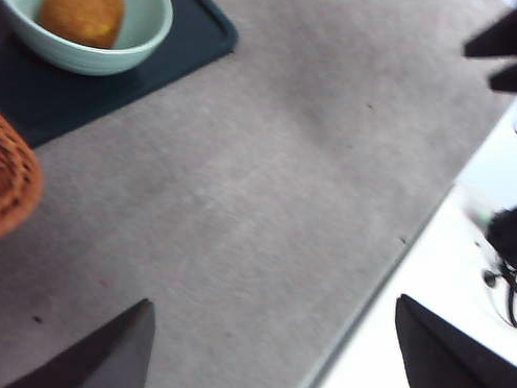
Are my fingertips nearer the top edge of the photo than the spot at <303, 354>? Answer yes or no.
yes
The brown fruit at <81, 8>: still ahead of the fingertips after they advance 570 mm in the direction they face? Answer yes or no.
no
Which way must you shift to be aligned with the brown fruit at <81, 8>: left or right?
left
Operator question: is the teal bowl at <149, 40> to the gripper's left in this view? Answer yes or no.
yes
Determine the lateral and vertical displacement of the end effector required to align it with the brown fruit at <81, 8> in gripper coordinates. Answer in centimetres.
left: 14.3 cm, then up: 7.8 cm
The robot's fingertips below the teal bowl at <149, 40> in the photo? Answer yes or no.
yes
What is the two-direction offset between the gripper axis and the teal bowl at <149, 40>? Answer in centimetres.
left: 10.0 cm, then up: 5.6 cm
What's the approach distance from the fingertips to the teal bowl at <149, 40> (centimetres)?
28.5 cm
